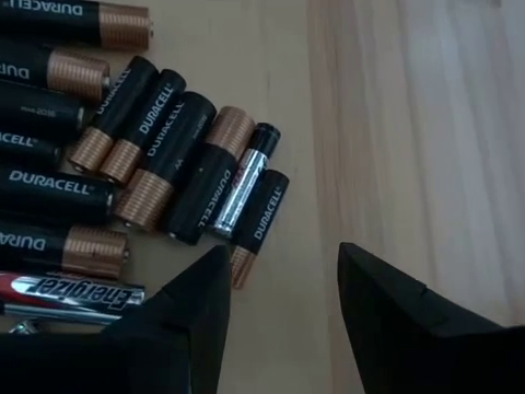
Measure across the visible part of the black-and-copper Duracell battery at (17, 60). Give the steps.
Actual size ≈ 1.2 cm
Edge pixels: (13, 80), (22, 41)
Size in the image = sqrt((22 - 13)^2 + (80 - 41)^2) = 40 px
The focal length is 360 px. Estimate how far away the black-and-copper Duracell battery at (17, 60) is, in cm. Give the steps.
Distance from the camera = focal length * actual size / size in the image = 360 * 1.2 / 40 = 10.8 cm
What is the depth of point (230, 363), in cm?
11.8
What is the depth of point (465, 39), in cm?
17.7
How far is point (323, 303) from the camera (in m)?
0.131
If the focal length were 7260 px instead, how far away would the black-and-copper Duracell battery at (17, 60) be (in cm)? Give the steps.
Distance from the camera = focal length * actual size / size in the image = 7260 * 1.2 / 40 = 217.8 cm
